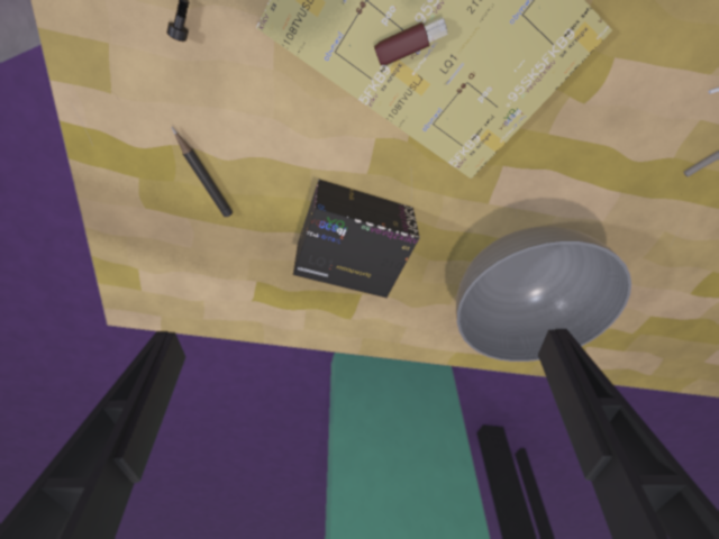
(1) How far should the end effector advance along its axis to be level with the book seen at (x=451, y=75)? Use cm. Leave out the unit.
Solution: 29.6
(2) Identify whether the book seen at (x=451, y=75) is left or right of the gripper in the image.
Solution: right
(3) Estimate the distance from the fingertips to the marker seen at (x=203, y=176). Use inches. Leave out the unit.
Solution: 13.5
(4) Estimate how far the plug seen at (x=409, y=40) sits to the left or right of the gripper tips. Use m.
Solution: right: 0.038
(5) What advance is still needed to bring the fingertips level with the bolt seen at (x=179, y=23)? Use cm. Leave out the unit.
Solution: 29.2
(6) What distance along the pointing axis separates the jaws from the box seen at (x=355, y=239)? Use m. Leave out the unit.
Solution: 0.246
